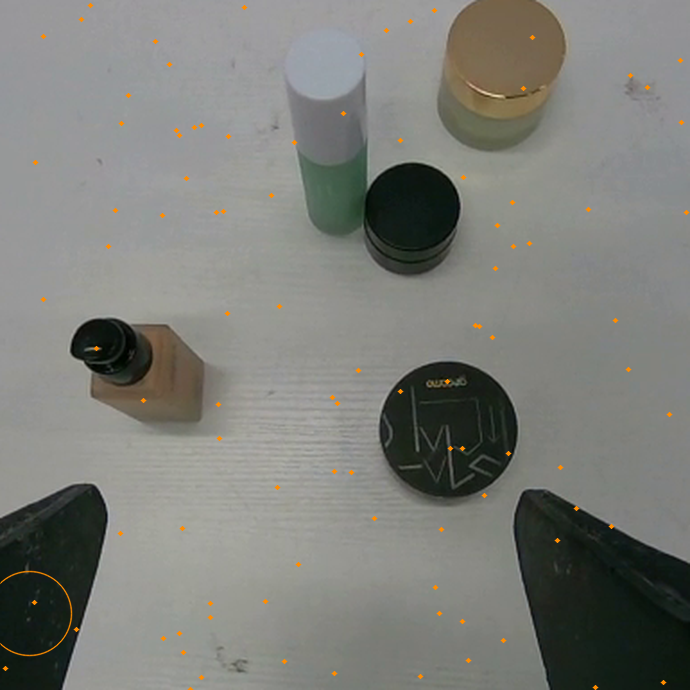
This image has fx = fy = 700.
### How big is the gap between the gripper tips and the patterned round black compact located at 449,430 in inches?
6.7 in

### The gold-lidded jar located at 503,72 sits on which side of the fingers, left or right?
right

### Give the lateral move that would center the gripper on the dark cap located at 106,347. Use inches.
3.1 in to the left

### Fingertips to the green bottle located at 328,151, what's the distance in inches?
7.1 in

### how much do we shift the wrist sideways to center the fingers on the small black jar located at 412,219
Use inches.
1.6 in to the right

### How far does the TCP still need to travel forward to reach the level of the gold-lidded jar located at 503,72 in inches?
9.7 in

